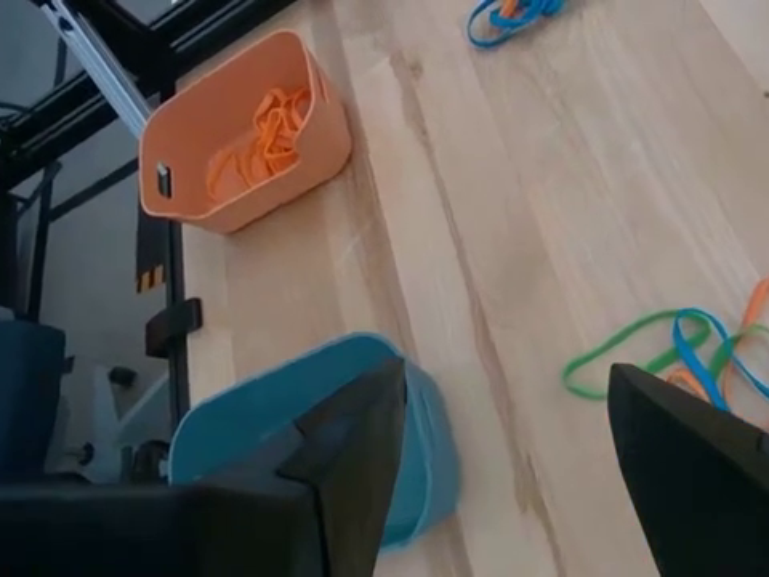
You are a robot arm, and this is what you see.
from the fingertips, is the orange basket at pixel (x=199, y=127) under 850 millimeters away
Yes.

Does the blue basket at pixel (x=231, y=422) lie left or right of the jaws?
Left.

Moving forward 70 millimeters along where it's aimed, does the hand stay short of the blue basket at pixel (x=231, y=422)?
Yes.

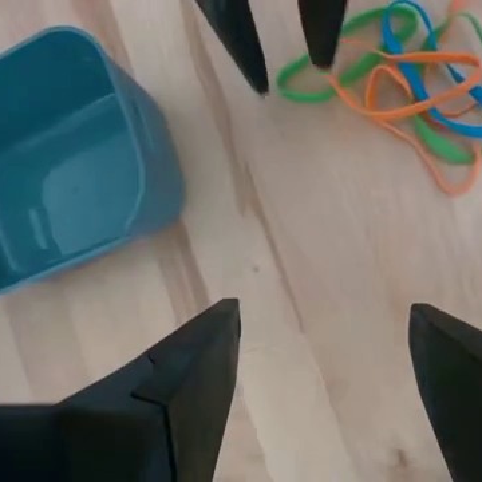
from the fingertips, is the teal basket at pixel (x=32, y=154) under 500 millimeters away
Yes.

